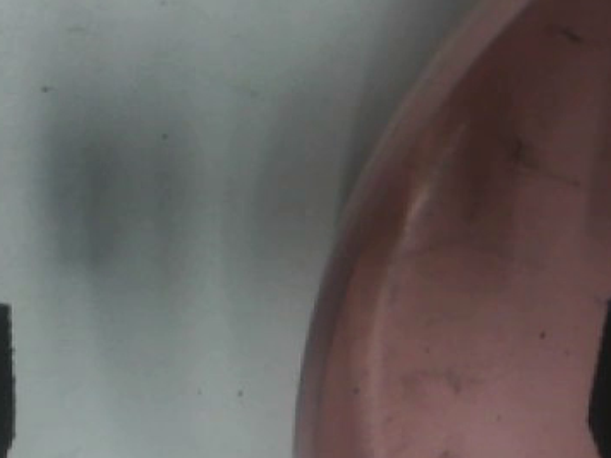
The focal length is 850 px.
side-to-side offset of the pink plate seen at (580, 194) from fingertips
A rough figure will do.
right 50 mm
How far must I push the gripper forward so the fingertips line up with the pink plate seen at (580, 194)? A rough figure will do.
38 mm
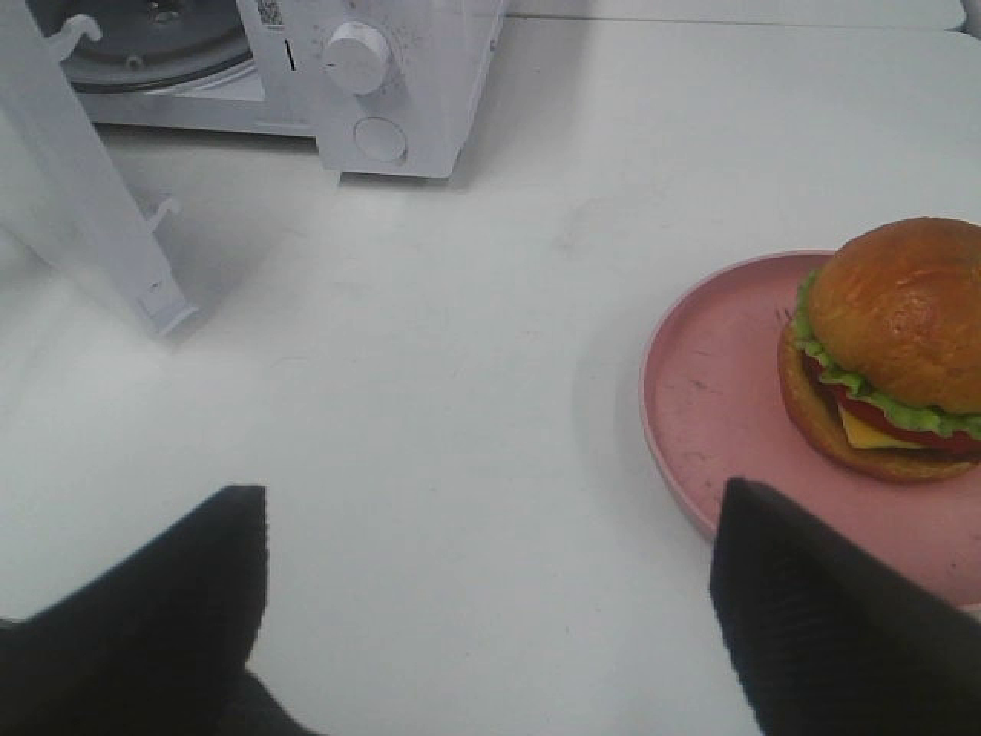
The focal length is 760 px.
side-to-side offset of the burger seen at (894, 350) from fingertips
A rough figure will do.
right 167 mm
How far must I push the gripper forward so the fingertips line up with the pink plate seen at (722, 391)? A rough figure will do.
269 mm
